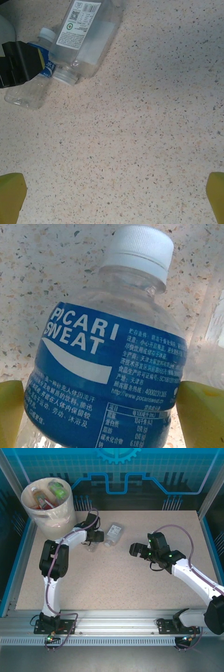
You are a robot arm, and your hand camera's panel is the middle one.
Question: pointing at the blue-label bottle located at (108, 369): required horizontal and vertical move
(Unit: cm) Answer in JSON. Use signs: + is right and up.
Answer: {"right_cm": 0.3, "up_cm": 2.1}

